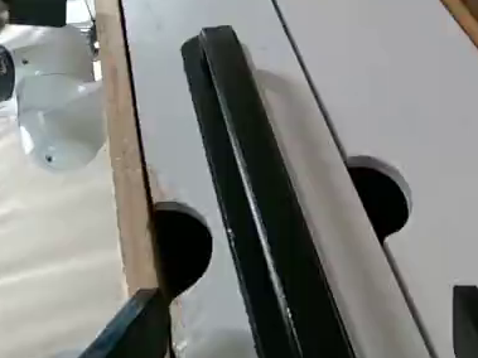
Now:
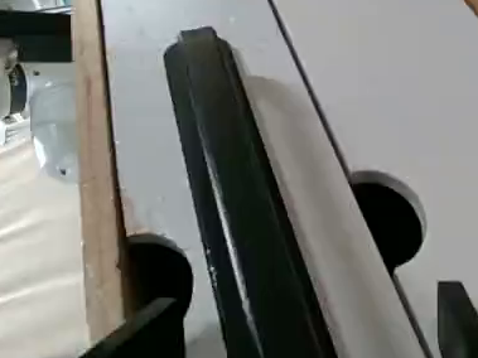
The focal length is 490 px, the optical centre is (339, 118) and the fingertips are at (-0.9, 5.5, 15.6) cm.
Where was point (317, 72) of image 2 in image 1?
[318, 69]
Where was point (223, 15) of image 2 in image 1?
[232, 15]
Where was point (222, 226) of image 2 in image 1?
[247, 196]
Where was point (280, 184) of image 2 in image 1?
[286, 163]
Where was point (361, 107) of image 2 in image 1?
[356, 102]
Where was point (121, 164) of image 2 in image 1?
[145, 142]
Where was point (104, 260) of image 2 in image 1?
[135, 222]
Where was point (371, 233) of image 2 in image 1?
[365, 210]
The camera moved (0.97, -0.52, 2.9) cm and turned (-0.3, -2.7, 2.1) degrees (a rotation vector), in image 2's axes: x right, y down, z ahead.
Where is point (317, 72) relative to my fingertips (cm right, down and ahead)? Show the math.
Same point in image 1: (318, 69)
Lens distortion: small
With the camera's turn undone = (318, 69) rotated by (0.3, 2.7, -2.1) degrees = (339, 67)
Parallax in x = 339 − 317 = 22 px
Pixels from centre = 339 − 339 = 0 px
Depth = (focal length × move right − pixels from centre × move ahead) / parallax = (490 × 0.97 − 0 × 2.9) / 22 = (475.3 − 0) / 22 = 475.3 / 22 = 21.6 cm
Right of the camera = (x − centre x) × depth / focal length = (317 − 339) × 21.6 / 490 = -1.0 cm
Down from the camera = (y − centre y) × depth / focal length = (72 − 118) × 21.6 / 490 = -2.0 cm
Offset = (right, down, depth) − fingertips = (-1.0, -2.0, 21.6) − (-0.9, 5.5, 15.6) = (-0.1, -7.5, 6.0) cm
Between the fingers? no
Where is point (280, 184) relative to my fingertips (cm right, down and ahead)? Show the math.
Same point in image 1: (286, 163)
Lens distortion: small
With the camera's turn undone = (286, 163) rotated by (0.3, 2.7, -2.1) degrees = (311, 162)
Parallax in x = 311 − 280 = 31 px
Pixels from centre = 311 − 339 = -28 px
Depth = (focal length × move right − pixels from centre × move ahead) / parallax = (490 × 0.97 − (-28) × 2.9) / 31 = (475.3 − (-81.2)) / 31 = 556.5 / 31 = 18.0 cm
Right of the camera = (x − centre x) × depth / focal length = (280 − 339) × 18.0 / 490 = -2.2 cm
Down from the camera = (y − centre y) × depth / focal length = (184 − 118) × 18.0 / 490 = 2.4 cm
Offset = (right, down, depth) − fingertips = (-2.2, 2.4, 18.0) − (-0.9, 5.5, 15.6) = (-1.3, -3.1, 2.4) cm
Between the fingers? no
